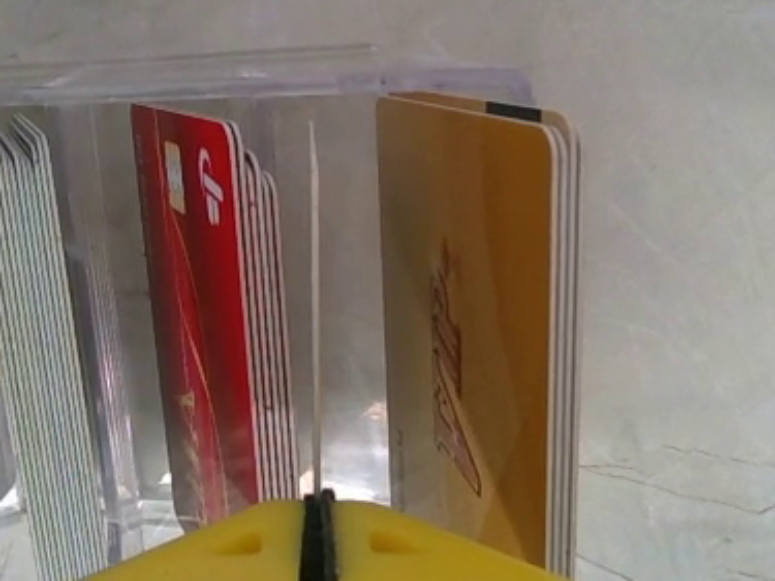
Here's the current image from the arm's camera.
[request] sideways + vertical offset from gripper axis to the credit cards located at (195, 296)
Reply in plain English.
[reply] Slide 1.9 cm to the left and 0.8 cm up.
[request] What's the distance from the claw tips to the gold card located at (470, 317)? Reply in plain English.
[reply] 3.5 cm from the fingertips.
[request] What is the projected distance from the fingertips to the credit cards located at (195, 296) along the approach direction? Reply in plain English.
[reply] 4.2 cm or so.
